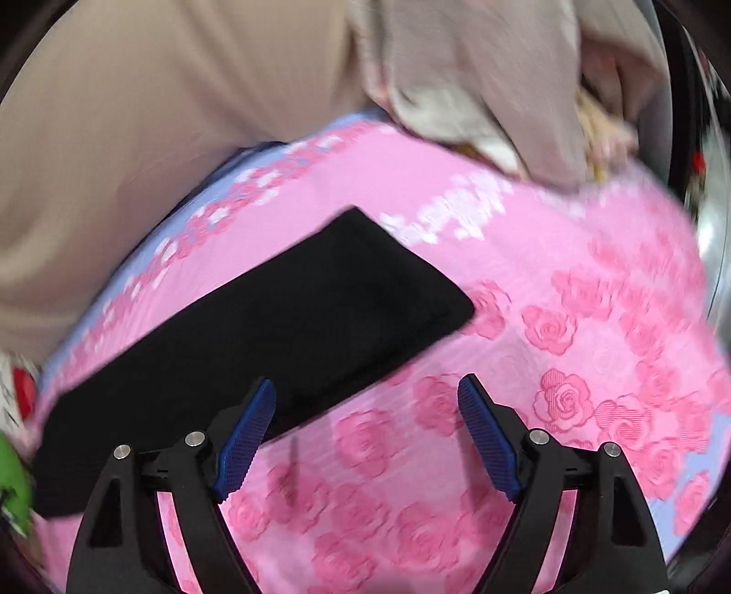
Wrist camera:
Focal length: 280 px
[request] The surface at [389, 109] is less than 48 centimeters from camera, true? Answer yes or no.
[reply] Yes.
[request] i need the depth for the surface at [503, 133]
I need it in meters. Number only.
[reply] 0.262
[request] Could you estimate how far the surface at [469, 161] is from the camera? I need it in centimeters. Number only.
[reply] 25.1
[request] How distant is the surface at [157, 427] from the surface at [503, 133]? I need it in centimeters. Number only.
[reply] 43.7
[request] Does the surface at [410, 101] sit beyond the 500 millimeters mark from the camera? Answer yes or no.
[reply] No.
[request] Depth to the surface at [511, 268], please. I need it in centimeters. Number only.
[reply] 16.2
